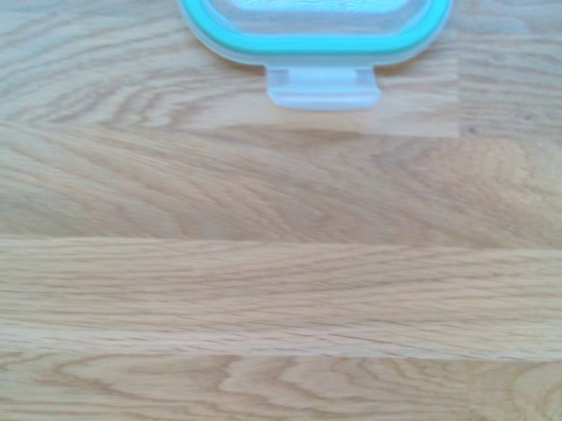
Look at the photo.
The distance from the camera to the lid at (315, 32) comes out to 24.7 cm.
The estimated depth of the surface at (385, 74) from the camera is 25.0 cm.
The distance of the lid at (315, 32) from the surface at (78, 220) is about 13.9 cm.
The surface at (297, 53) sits 23.7 cm from the camera.
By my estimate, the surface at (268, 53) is 23.8 cm from the camera.
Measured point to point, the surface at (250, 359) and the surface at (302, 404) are 3.1 cm apart.
